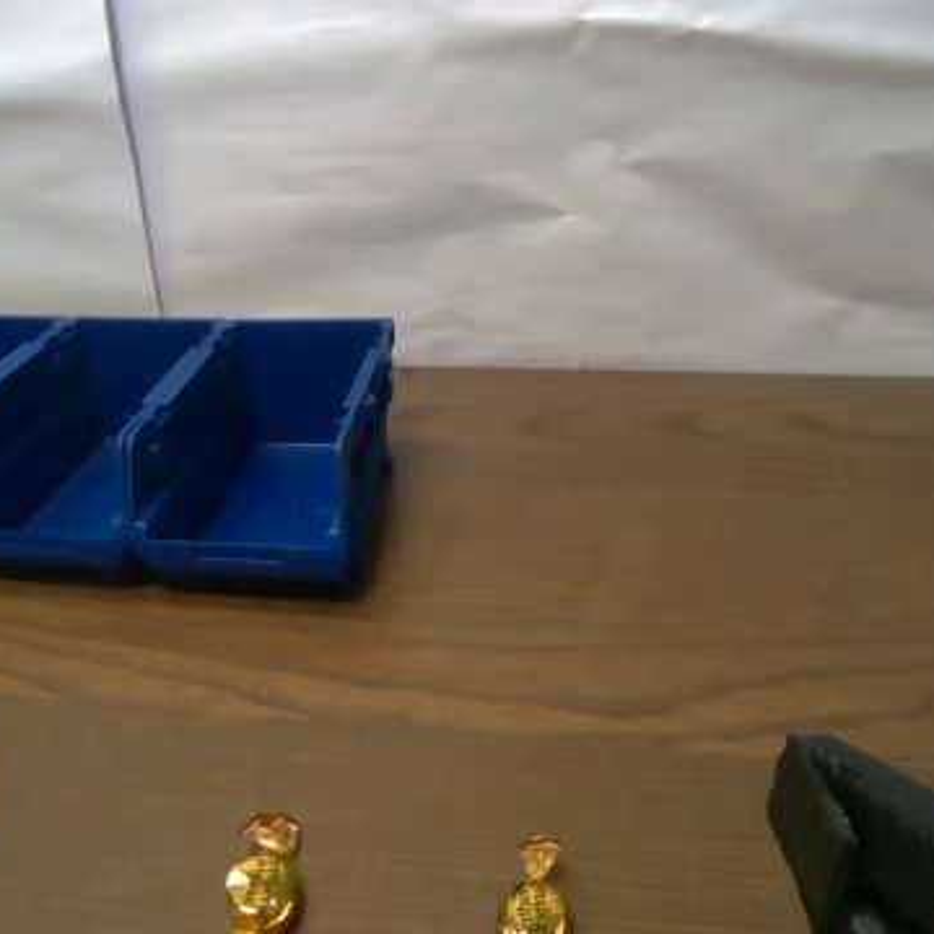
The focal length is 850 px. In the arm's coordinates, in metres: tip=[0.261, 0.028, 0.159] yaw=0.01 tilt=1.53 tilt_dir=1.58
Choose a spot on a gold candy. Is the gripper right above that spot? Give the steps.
Gold candy: pixel (263, 883)
Spot straight below the gripper: below the image
Offset right in the image ≈ -0.048 m
Offset up in the image ≈ 0.090 m
Image right, in the arm's axes = (cos(yaw), sin(yaw)) = (cos(0.01), sin(0.01)) = (1.000, 0.010)
Image up, in the arm's axes = (-sin(yaw), cos(yaw)) = (-0.010, 1.000)
Move = offset right × image right + offset up × image up = -0.048 × (1.000, 0.010) + 0.090 × (-0.010, 1.000) = (-0.049, 0.090) m
Goal = tip + move = (0.261, 0.028) + (-0.049, 0.090) = (0.212, 0.118) m
Length of the move = √((-0.049)² + 0.090²) = 0.102 m
Lined up (within 0.02 m)? 0.102 ≥ 0.02, so no
